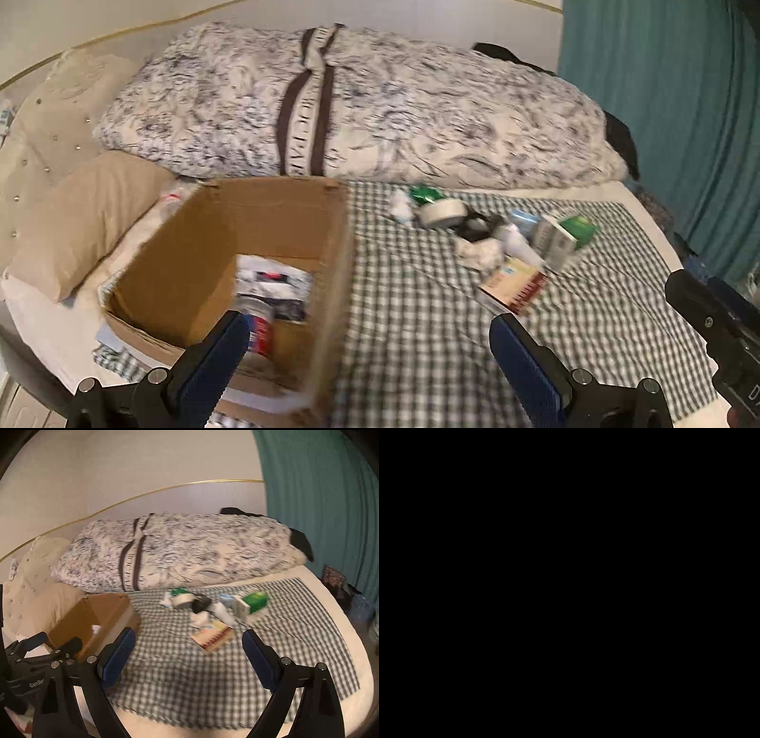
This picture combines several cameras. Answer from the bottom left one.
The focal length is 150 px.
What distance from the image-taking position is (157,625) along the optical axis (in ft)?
1.58

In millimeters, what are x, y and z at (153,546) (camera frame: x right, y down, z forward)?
(-190, -223, 733)

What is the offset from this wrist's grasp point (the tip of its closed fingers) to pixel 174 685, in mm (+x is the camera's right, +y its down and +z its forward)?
(-38, 194, 163)

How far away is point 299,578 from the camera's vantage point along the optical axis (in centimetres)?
52.0

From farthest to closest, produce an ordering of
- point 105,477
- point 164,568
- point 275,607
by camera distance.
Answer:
1. point 105,477
2. point 164,568
3. point 275,607

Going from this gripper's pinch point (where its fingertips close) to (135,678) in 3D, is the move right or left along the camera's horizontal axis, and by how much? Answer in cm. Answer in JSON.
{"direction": "left", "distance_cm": 14.3}

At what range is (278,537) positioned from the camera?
2.245ft

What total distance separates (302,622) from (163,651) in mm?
437

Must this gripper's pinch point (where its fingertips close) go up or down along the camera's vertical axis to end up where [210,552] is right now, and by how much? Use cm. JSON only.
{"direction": "up", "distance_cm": 20.1}

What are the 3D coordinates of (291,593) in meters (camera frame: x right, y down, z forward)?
(0.394, 0.019, 0.471)

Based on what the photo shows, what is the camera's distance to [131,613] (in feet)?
1.38

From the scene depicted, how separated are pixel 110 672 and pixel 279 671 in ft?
0.32

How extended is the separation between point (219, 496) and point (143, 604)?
3.669 ft

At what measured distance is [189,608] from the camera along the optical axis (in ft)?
1.74

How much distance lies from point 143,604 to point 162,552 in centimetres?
27.1

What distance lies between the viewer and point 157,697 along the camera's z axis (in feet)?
0.87

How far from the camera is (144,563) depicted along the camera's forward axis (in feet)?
2.27

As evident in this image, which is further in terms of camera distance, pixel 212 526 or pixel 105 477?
pixel 105 477

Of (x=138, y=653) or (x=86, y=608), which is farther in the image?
(x=86, y=608)

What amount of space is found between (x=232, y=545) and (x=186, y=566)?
9.81 inches

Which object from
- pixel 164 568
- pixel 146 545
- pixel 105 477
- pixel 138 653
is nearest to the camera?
pixel 138 653

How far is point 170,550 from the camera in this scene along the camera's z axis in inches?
27.09

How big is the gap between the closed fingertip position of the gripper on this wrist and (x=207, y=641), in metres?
0.26

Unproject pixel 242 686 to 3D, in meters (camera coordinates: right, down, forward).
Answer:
(0.119, 0.222, 0.261)

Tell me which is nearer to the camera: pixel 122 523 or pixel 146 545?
pixel 146 545

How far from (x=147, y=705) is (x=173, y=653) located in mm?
166

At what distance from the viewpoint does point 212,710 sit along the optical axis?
0.22m
